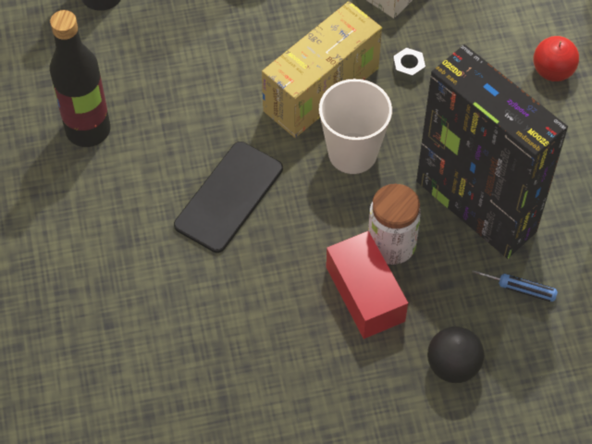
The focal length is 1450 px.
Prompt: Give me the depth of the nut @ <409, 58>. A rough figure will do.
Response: 196 centimeters.

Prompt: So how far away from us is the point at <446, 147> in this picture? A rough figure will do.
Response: 175 centimeters.

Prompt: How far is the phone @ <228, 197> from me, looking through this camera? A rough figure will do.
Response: 185 centimeters.

